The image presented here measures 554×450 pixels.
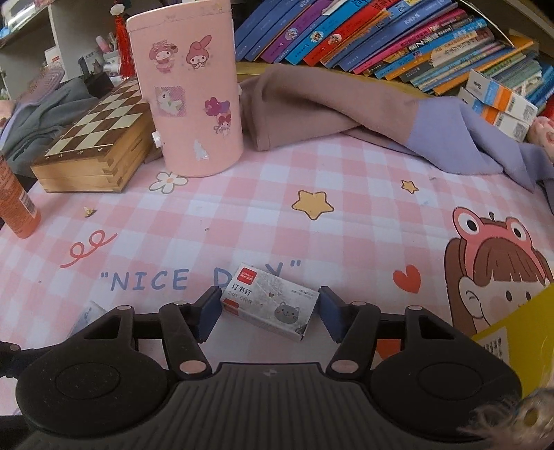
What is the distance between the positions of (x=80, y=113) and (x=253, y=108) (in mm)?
278

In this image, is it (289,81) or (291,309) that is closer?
(291,309)

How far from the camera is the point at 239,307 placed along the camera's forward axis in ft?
0.47

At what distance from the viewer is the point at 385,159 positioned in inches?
10.20

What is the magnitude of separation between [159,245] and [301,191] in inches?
5.05

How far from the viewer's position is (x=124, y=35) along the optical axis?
27.2cm

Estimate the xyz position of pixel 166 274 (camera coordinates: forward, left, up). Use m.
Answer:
(0.175, 0.073, -0.032)

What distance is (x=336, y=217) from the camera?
207mm

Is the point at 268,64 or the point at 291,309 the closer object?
the point at 291,309

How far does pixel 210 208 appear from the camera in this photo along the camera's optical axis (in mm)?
214

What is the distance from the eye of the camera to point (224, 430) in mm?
36

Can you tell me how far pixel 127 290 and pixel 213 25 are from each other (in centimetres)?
20.4

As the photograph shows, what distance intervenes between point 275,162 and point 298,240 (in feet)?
0.31

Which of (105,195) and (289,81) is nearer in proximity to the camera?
(105,195)

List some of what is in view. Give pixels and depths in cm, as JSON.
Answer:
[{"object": "small grey staple box", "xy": [277, 305], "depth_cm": 14.5}]

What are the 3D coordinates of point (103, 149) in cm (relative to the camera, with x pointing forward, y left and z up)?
(19.8, 15.4, 7.6)

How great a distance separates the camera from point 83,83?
30.8cm

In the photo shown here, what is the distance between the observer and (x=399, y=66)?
1.014ft
